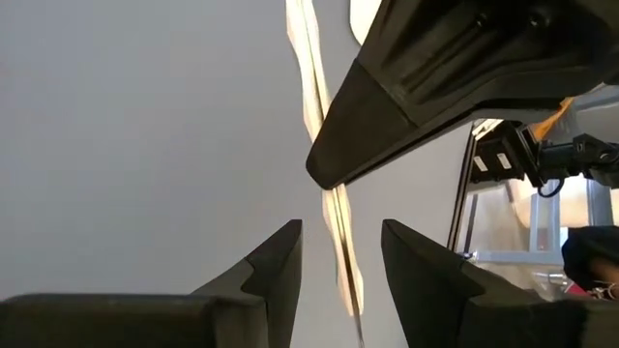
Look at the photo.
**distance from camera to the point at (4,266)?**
0.128 meters

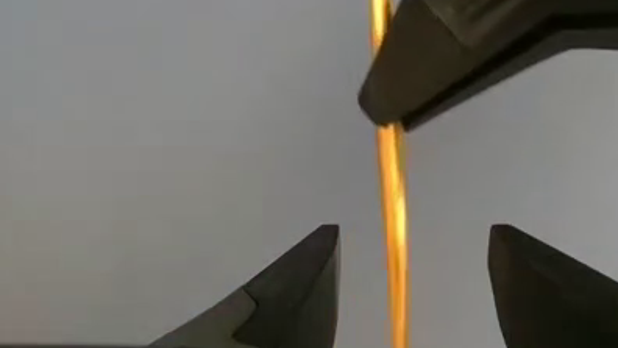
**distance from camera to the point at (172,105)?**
0.211 meters

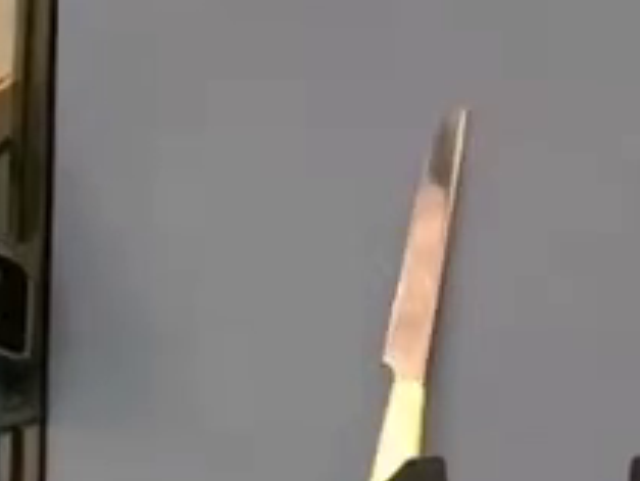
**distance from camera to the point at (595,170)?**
0.336 meters

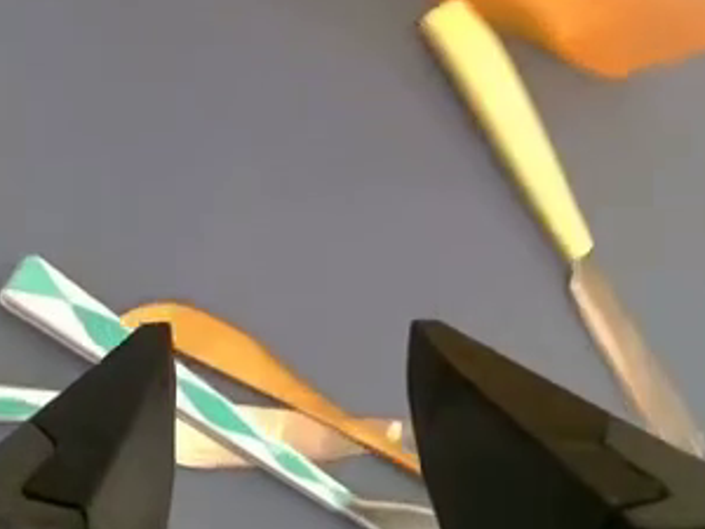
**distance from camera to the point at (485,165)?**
0.315 meters

